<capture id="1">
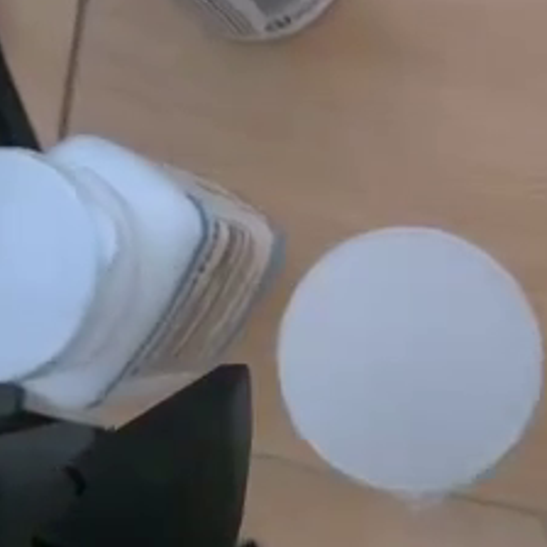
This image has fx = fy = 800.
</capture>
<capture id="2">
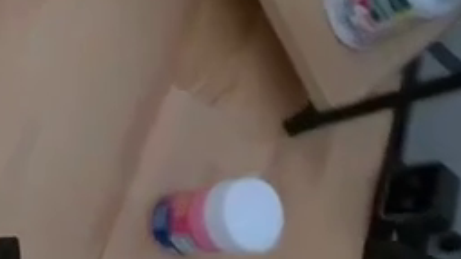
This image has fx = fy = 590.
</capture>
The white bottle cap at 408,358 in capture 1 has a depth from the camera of 13 centimetres.
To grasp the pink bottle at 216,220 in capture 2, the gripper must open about 4 centimetres.
